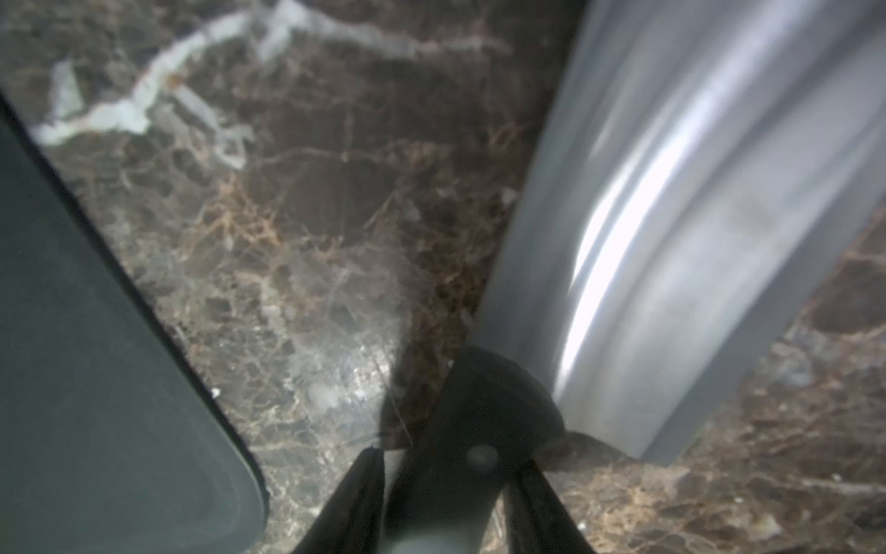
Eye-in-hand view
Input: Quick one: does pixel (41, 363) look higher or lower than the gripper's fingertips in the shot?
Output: higher
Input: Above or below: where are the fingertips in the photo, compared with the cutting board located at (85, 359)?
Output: below
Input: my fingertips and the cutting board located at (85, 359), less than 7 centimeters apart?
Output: nope
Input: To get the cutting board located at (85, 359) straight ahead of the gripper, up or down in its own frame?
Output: up
